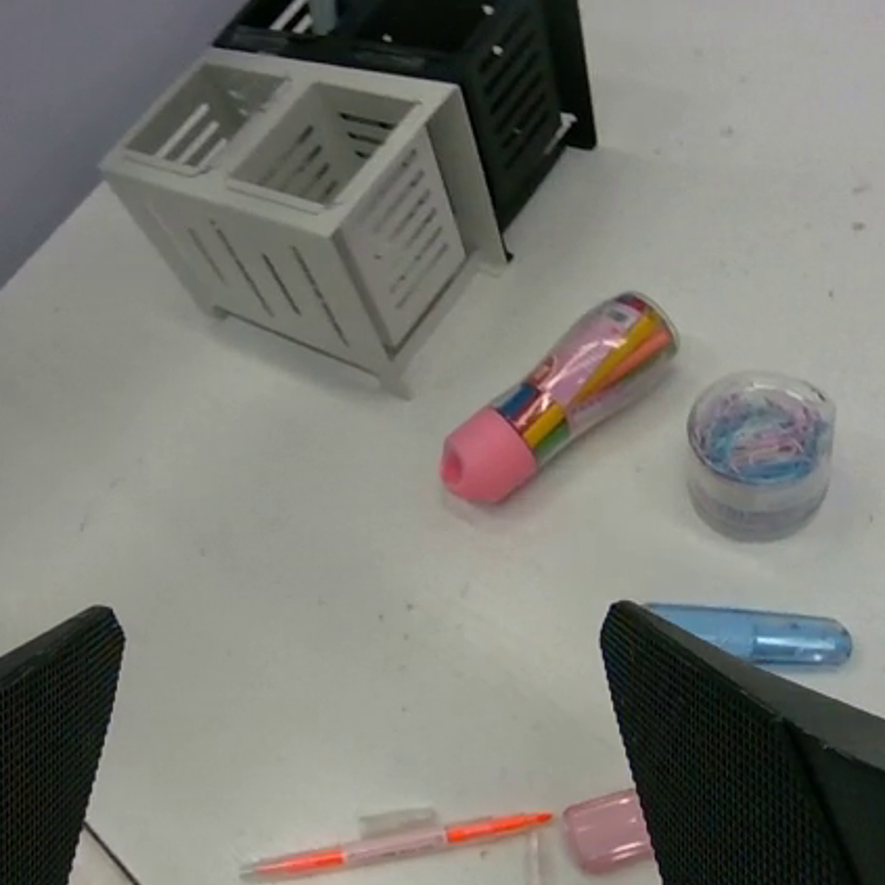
jaw tip to the blue pen at <766, 639> distance (cm) ... 25.7
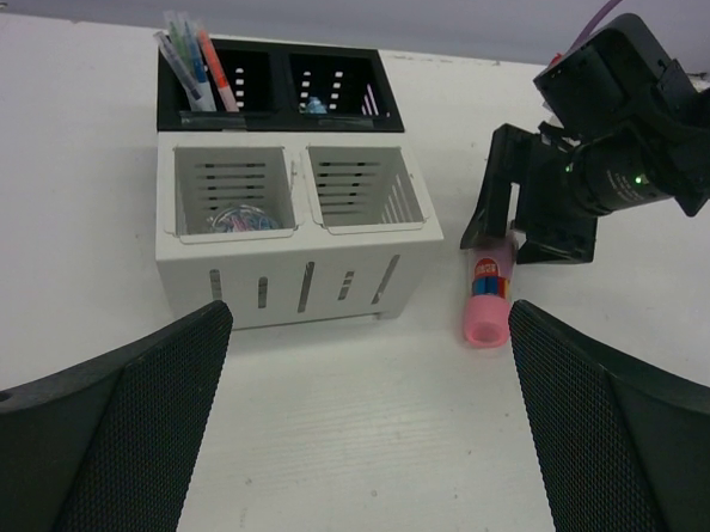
jaw tip to the pink cap distance (cm) ... 28.3
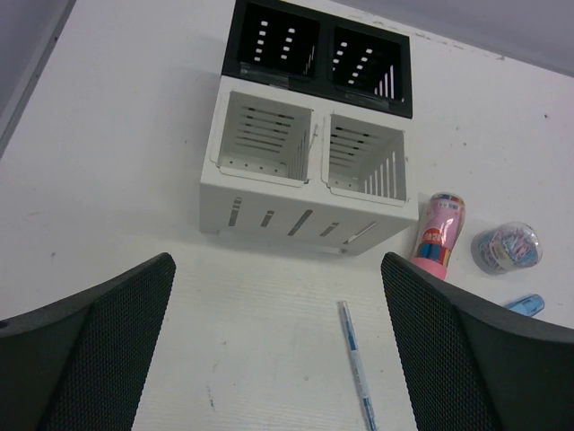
jaw tip to the blue pen at <343, 310> distance (cm) ... 26.7
